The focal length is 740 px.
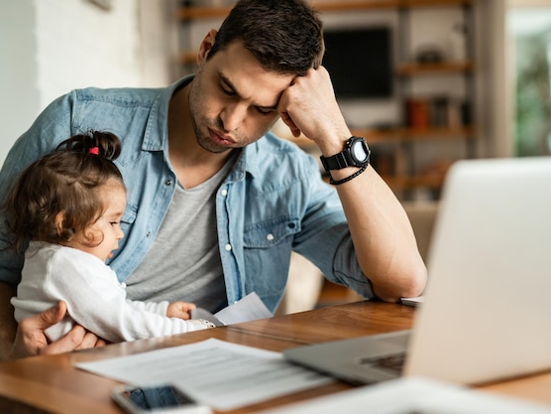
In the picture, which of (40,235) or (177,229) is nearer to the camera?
(40,235)

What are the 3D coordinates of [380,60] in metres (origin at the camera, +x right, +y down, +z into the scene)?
(0.96, -1.35, 6.87)

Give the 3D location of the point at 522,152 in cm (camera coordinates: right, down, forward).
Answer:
(275, -61, 827)

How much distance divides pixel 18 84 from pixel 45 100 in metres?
0.25

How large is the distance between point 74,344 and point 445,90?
20.5ft

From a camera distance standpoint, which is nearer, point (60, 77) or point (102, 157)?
point (102, 157)

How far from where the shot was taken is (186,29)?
277 inches

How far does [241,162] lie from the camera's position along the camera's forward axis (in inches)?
63.5

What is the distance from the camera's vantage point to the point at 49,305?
122cm

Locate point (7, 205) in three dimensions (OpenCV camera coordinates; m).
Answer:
(-0.48, 0.00, 1.34)

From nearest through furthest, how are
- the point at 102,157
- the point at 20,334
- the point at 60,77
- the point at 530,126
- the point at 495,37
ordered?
the point at 20,334 → the point at 102,157 → the point at 60,77 → the point at 495,37 → the point at 530,126

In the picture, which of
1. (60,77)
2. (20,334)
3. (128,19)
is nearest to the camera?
(20,334)

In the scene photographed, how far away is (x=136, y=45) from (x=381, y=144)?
113 inches

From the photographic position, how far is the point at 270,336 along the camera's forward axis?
102 centimetres

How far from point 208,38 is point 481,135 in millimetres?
5756

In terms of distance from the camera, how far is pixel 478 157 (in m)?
6.92

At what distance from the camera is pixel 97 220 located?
1.32m

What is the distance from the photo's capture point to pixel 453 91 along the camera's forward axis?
6.97m

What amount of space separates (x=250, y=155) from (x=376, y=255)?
401 mm

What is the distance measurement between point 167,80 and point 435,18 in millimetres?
2549

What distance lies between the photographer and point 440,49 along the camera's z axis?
694 centimetres

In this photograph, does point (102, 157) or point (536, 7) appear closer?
point (102, 157)

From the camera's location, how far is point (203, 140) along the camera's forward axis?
154cm
